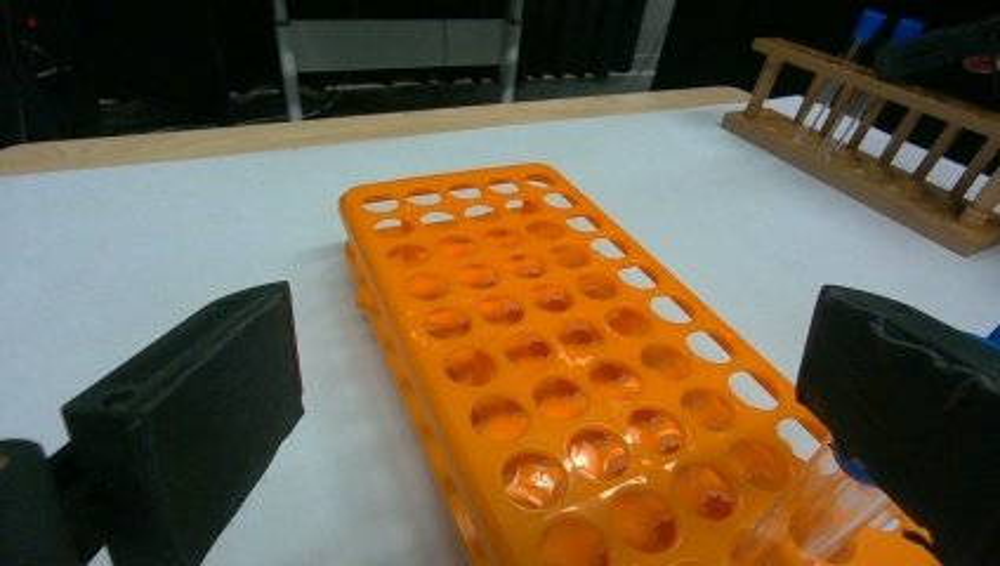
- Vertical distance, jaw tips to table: 0.106 m
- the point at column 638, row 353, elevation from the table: 0.049 m
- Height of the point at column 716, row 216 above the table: 0.000 m
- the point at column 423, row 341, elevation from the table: 0.049 m
